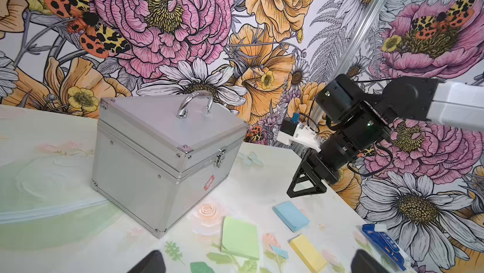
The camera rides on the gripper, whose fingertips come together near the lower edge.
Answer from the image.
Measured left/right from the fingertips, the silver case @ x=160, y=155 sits 6 inches to the left.
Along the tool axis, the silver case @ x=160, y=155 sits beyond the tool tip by 7 inches.
